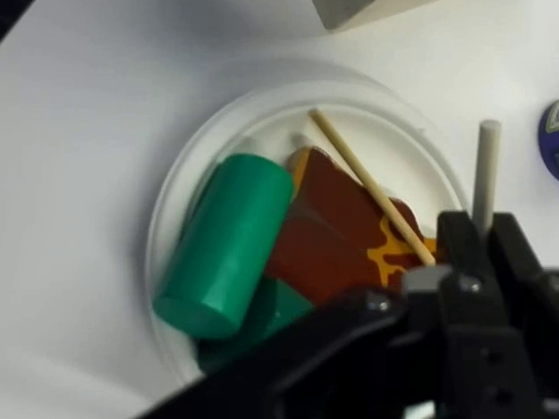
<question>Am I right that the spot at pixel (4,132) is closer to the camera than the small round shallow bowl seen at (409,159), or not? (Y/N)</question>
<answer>Y</answer>
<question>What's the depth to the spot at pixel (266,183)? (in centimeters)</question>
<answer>23.6 cm</answer>
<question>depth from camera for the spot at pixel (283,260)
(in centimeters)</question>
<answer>24.9 cm</answer>
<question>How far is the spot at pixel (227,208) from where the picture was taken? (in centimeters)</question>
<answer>22.9 cm</answer>
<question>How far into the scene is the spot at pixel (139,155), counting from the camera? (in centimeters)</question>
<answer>25.4 cm</answer>
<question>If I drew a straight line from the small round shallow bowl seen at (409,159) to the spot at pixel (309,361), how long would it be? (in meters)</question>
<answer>0.207 m</answer>
